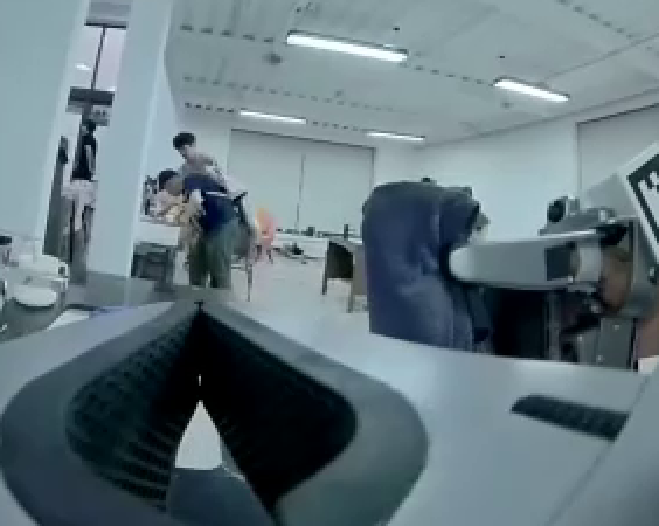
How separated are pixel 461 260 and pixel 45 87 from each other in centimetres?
135.4

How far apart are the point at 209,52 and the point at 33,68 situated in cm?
314.8

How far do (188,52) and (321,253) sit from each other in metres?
3.226

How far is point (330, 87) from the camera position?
13.991 feet

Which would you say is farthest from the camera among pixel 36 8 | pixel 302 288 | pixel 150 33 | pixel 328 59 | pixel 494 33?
pixel 302 288

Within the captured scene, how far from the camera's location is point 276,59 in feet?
10.758

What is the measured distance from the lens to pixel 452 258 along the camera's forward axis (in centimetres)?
23.7

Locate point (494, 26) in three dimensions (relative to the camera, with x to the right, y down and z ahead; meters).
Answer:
(1.753, -2.044, 2.982)

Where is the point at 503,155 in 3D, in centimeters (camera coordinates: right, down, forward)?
(262.2, -138.7, 521.3)

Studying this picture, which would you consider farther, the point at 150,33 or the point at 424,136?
the point at 424,136

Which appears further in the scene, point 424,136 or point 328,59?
point 424,136

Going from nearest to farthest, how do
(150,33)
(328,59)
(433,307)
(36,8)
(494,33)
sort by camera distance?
(433,307) < (36,8) < (150,33) < (494,33) < (328,59)

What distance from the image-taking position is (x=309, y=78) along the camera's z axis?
4.049 m

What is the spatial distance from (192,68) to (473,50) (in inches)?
131.05

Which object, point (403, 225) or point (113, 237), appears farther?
point (113, 237)

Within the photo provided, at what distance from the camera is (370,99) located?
4534mm

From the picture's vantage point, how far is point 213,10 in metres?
2.652

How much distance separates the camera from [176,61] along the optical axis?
349.4 cm

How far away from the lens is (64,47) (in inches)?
33.38

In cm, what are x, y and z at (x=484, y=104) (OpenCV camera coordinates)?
(221.5, -194.7, 461.2)

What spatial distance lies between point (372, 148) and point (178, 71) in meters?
3.160

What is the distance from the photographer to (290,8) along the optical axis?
8.756ft

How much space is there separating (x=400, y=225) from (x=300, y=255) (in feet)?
15.732
